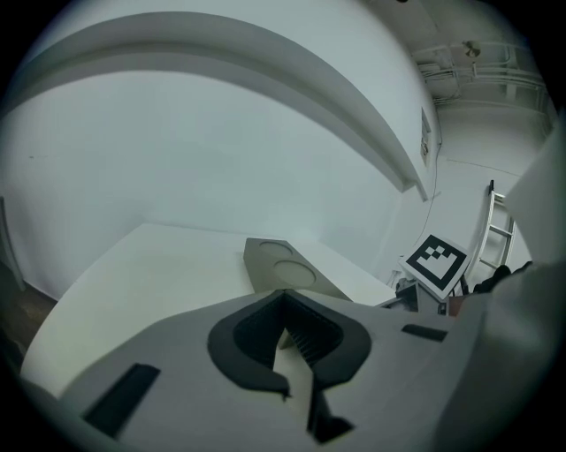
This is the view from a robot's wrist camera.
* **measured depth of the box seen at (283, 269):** 9.4 in.
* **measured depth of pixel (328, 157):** 23.7 in.
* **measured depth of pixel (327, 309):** 2.7 in.
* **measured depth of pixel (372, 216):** 36.7 in.
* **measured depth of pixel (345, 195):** 28.6 in.
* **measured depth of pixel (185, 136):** 13.5 in.
